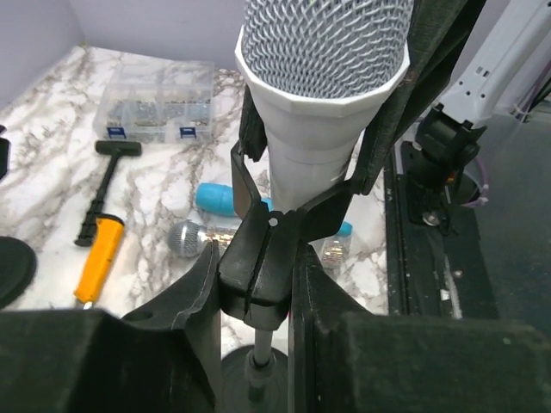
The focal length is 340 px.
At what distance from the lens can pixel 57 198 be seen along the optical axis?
508 mm

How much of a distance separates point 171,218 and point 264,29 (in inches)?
17.87

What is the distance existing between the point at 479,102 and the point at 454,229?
20.0 cm

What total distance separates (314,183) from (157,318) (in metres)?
0.08

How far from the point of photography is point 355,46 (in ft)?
0.27

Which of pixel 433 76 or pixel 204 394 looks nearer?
pixel 204 394

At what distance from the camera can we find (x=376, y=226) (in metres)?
0.53

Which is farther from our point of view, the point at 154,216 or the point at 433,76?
the point at 154,216

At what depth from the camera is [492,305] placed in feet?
1.51

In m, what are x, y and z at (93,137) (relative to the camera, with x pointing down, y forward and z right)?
(-0.131, 0.597, -0.329)

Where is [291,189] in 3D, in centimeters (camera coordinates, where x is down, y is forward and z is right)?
(-0.9, 13.8, 0.6)

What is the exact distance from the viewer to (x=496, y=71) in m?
0.42

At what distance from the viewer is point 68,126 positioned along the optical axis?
608 millimetres

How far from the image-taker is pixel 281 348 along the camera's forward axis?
15.90 inches

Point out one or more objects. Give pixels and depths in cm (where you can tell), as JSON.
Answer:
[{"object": "clear parts box", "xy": [156, 113]}, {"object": "microphone", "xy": [323, 52], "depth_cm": 8.2}, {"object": "hammer", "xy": [105, 188], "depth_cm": 51.6}]

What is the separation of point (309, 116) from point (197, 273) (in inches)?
2.29

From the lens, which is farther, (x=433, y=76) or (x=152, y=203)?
(x=152, y=203)

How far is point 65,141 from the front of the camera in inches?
23.01
